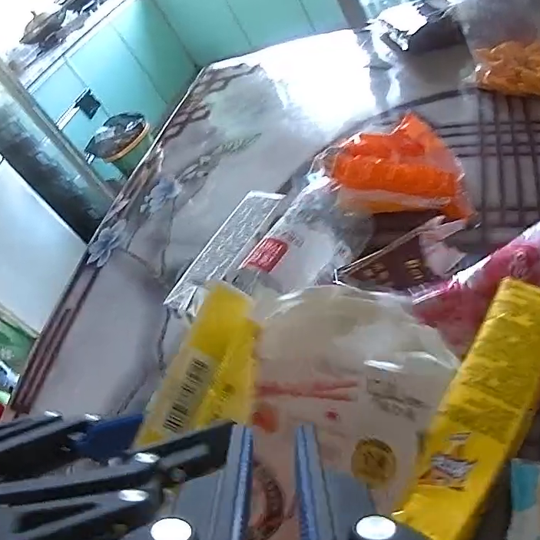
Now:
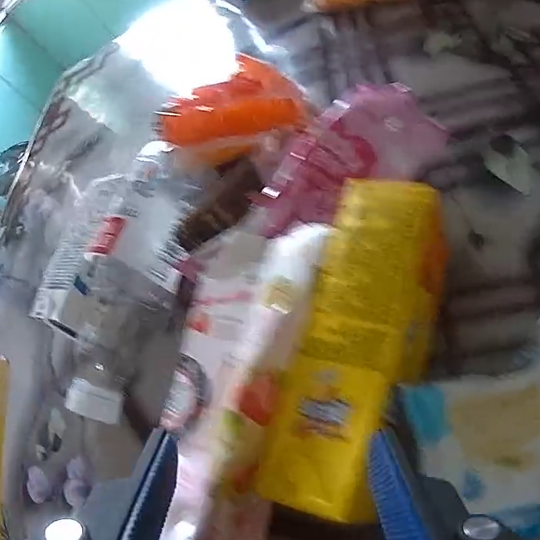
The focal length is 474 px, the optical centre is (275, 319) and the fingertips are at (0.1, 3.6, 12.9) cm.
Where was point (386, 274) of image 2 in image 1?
[522, 365]
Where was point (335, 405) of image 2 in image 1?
[461, 463]
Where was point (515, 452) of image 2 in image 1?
out of view
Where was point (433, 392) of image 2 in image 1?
[533, 470]
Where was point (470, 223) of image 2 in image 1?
out of view
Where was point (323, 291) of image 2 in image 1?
[470, 368]
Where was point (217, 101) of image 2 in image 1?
[386, 155]
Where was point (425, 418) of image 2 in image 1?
[522, 489]
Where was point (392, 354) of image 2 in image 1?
[514, 432]
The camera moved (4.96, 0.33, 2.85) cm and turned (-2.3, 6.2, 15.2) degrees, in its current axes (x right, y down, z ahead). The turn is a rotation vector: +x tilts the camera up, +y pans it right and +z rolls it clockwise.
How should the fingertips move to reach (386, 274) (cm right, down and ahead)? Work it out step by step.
In image 1: (522, 365)
Lens distortion: too large to triangulate
Depth by eye ≈ 17.0 cm
Right of the camera = (x − centre x) × depth / focal length = (386 − 275) × 17.0 / 474 = 4.0 cm
Down from the camera = (y − centre y) × depth / focal length = (274 − 319) × 17.0 / 474 = -1.6 cm
Offset = (right, down, depth) − fingertips = (4.0, -1.6, 17.0) − (0.1, 3.6, 12.9) = (3.9, -5.2, 4.1) cm
Between the fingers? no
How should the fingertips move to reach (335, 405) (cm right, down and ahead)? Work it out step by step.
In image 1: (461, 463)
Lens distortion: too large to triangulate
Depth by eye ≈ 16.0 cm
Right of the camera = (x − centre x) × depth / focal length = (335 − 275) × 16.0 / 474 = 2.0 cm
Down from the camera = (y − centre y) × depth / focal length = (405 − 319) × 16.0 / 474 = 2.9 cm
Offset = (right, down, depth) − fingertips = (2.0, 2.9, 16.0) − (0.1, 3.6, 12.9) = (1.9, -0.7, 3.1) cm
Between the fingers? no
